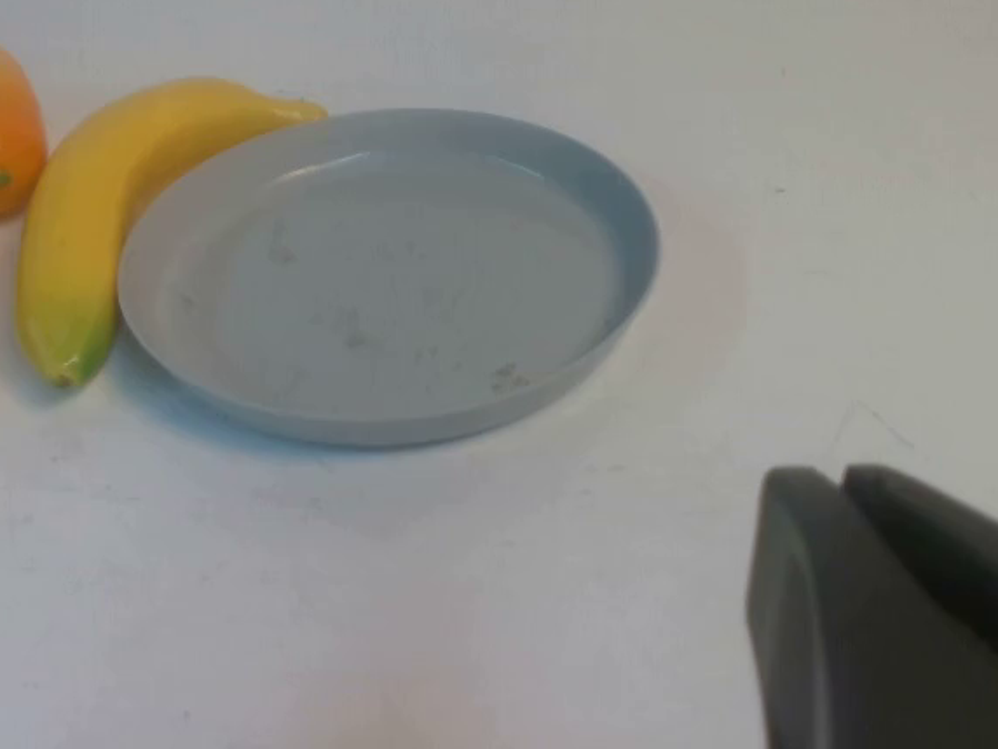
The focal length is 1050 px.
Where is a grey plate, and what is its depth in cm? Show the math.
Pixel: (402, 276)
Opposite edges: (121, 277), (651, 277)
Size in pixels = 651 − 121 = 530 px
Actual size ≈ 17.7 cm
Distance from the camera = focal length × actual size ÷ size in pixels = 1050 × 17.7 ÷ 530 = 35.1 cm
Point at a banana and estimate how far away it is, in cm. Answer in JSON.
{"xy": [154, 133], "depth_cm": 40.3}
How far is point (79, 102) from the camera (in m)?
0.484
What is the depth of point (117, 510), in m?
0.295
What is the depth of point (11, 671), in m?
0.257
